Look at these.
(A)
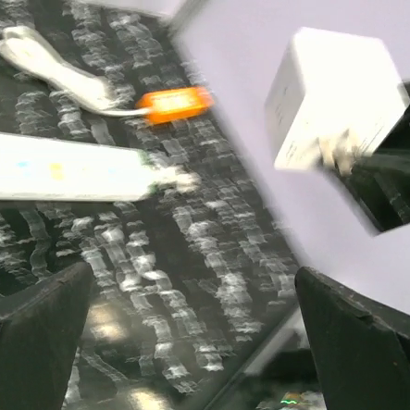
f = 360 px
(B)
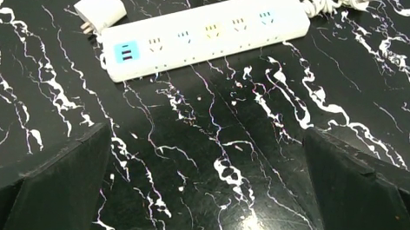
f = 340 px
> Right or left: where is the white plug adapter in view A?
right
